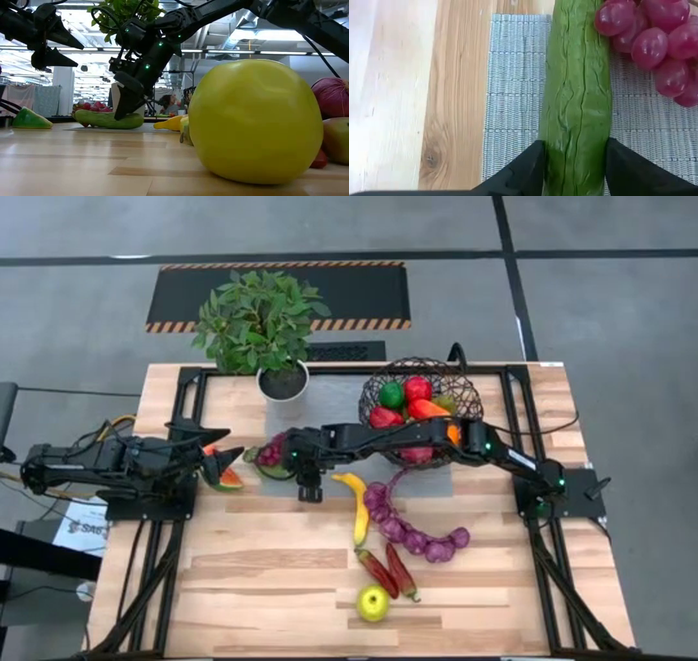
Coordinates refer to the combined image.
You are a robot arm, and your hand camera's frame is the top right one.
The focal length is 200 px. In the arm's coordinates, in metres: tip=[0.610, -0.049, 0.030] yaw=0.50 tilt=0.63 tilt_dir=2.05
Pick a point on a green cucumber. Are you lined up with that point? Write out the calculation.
Green cucumber: pixel (576, 94)
Going straight down, the gripper lands at: (570, 148)
Offset right in the picture ≈ 0.001 m
Offset up in the picture ≈ 0.025 m
Picture right, in the arm's axes = (cos(yaw), sin(yaw)) = (cos(0.50), sin(0.50)) = (0.878, 0.479)
Picture up, in the arm's axes = (-sin(yaw), cos(yaw)) = (-0.479, 0.878)
Move = offset right * picture right + offset up * picture up = 0.001 * (0.878, 0.479) + 0.025 * (-0.479, 0.878) = (-0.011, 0.022) m
Target = tip + move = (0.610, -0.049) + (-0.011, 0.022) = (0.599, -0.027) m
Distance to move = sqrt((-0.011)^2 + 0.022^2) = 0.025 m
Lined up (within 0.02 m)? 0.025 >= 0.02, so no
